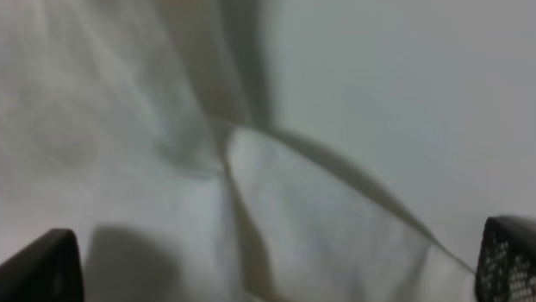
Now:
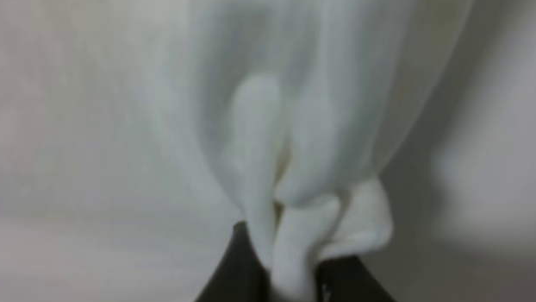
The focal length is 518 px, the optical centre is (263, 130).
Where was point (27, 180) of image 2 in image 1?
out of view
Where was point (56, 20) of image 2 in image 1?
out of view
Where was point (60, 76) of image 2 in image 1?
out of view
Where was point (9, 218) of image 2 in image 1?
out of view
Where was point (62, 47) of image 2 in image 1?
out of view
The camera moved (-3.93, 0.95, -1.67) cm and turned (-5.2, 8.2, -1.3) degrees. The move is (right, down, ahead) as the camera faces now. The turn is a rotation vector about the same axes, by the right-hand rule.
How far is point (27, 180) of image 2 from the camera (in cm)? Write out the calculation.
Same point in image 1: out of view, so can't triangulate
Depth by eye: about 14.2 cm
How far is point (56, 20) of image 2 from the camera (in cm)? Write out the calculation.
Same point in image 1: out of view, so can't triangulate
Depth by eye: about 13.2 cm
